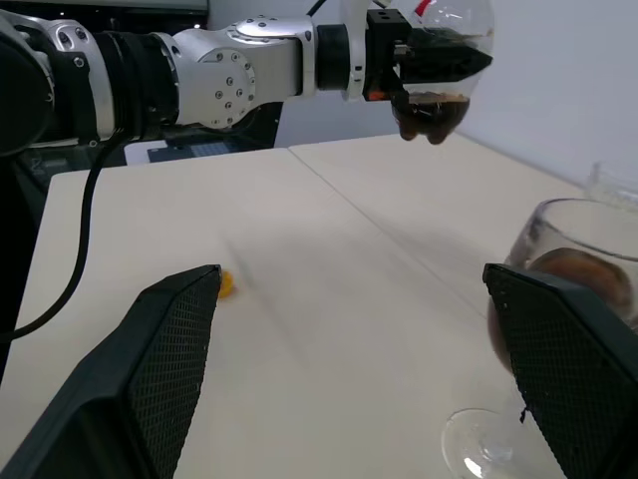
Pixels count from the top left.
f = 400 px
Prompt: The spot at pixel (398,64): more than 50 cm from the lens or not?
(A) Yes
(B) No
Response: B

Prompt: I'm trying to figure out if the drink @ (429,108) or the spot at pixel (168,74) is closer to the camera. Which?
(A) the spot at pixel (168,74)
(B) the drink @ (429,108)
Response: A

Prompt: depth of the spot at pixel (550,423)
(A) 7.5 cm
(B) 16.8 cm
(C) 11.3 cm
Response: A

